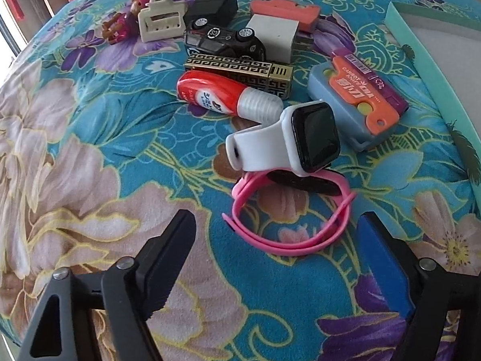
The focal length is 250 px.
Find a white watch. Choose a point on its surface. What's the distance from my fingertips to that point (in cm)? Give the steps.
Where the fingertips would meet: at (274, 210), depth: about 13.1 cm
White watch: at (302, 142), depth: about 11.0 cm
Forward = object depth - fingertip depth = 11.0 - 13.1 = -2.1 cm
Right of the fingertips: about 1.3 cm
Down from the fingertips: about -3.6 cm
Straight-line distance = sqrt(forward^2 + right^2 + down^2) = sqrt((-2.1)^2 + 1.3^2 + (-3.6)^2) = 4.4 cm
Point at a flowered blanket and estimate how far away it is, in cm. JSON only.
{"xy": [85, 154], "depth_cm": 14.7}
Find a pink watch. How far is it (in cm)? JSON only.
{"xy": [326, 182], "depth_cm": 13.2}
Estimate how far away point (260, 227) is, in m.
0.128
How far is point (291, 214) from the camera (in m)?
0.132
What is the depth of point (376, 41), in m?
0.223
